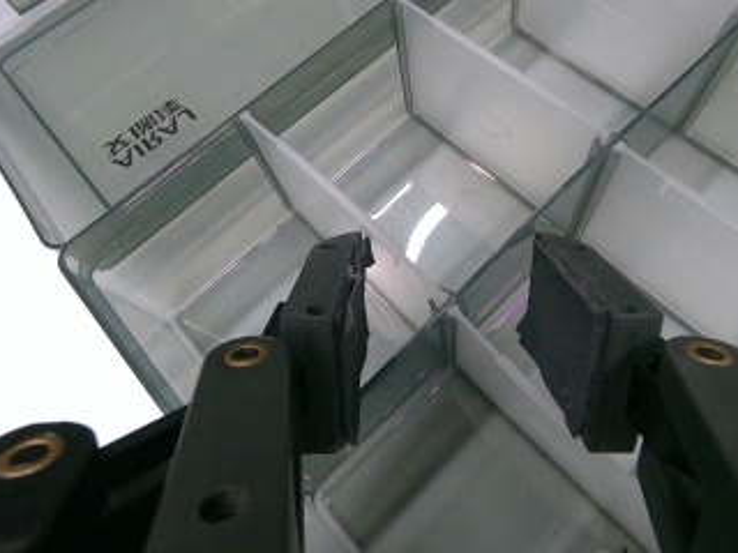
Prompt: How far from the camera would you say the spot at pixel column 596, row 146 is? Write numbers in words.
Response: ten centimetres

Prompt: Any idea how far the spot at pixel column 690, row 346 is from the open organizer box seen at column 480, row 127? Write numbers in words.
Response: nine centimetres

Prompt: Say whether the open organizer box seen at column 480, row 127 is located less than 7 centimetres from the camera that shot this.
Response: no

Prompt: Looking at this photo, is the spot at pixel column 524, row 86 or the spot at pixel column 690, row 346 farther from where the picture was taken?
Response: the spot at pixel column 524, row 86

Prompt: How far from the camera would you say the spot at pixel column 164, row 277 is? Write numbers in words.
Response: fifteen centimetres

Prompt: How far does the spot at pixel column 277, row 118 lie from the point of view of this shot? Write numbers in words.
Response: twelve centimetres

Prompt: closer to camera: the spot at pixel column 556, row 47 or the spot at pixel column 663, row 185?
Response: the spot at pixel column 663, row 185

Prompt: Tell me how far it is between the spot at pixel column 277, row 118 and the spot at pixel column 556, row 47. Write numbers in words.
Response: ten centimetres

